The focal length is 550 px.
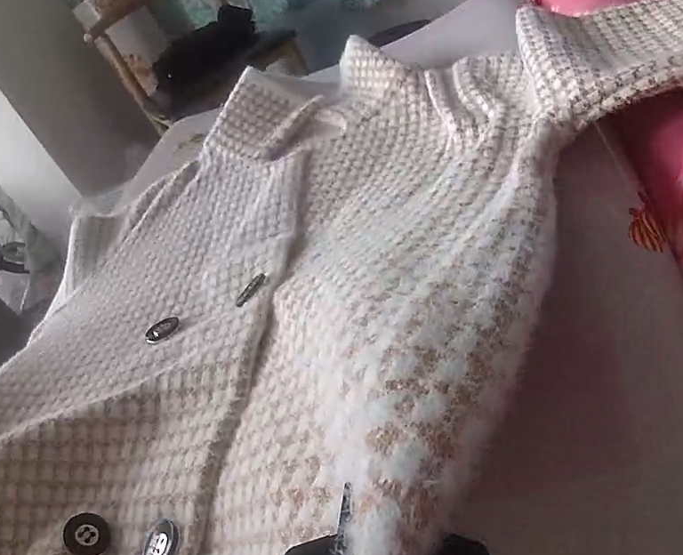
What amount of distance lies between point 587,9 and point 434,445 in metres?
0.529

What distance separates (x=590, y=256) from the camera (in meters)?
0.276

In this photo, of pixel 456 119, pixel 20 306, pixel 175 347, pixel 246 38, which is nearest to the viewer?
pixel 175 347

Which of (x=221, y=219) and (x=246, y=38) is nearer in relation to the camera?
(x=221, y=219)

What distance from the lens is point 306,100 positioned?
0.576 meters

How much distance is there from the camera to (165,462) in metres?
0.256

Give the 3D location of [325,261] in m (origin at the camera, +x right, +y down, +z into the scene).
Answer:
(-0.010, -0.010, 0.321)

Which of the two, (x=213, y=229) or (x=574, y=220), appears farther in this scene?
(x=213, y=229)

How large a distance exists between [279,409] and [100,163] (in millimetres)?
1800

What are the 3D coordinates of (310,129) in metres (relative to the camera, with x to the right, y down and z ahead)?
(-0.031, -0.143, 0.514)

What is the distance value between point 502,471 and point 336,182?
0.878ft

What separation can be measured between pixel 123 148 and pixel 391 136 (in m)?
1.700

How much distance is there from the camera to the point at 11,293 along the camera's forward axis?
1911 millimetres

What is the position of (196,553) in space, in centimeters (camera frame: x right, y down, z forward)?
(-6.6, 11.8, 21.1)

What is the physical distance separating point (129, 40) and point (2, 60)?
44.1 centimetres

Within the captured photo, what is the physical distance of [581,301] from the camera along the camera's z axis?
10.22 inches

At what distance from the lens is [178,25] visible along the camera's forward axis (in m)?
1.827

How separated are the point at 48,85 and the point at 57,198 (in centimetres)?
40.1

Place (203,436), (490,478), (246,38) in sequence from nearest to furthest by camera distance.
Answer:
(490,478) < (203,436) < (246,38)

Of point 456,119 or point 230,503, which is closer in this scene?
point 230,503

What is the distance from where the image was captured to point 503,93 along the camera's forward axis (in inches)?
15.18

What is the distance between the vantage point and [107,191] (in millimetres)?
1784

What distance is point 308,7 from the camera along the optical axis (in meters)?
1.802
